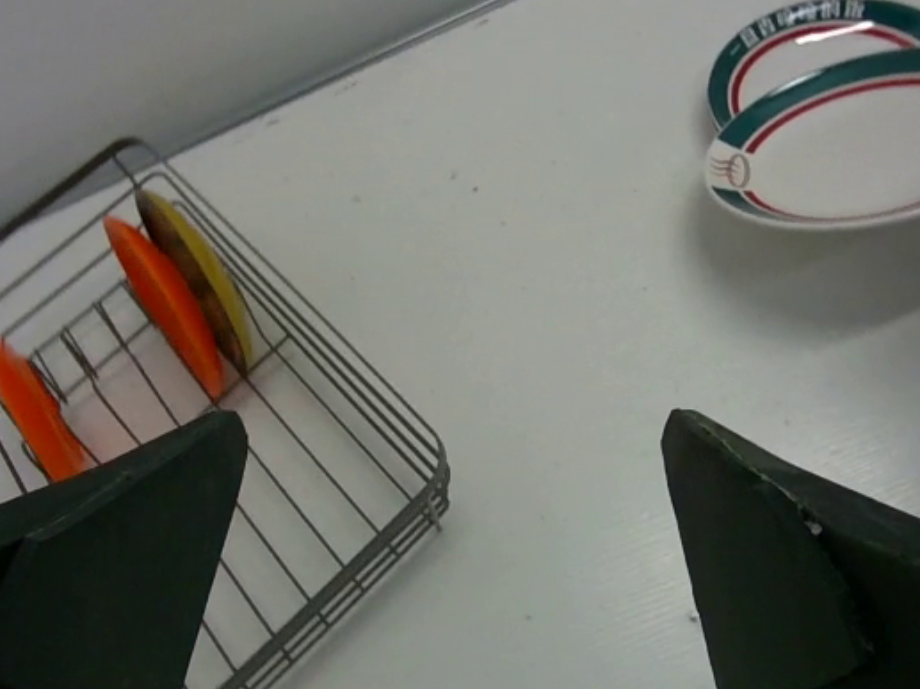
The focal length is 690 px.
what's the side-to-side gap from the fingers to the orange plates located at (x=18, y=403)
(1) left 28 cm
(2) right 28 cm
1
What's the camera's distance to the orange plates?
(1) 43 cm
(2) 22 cm
1
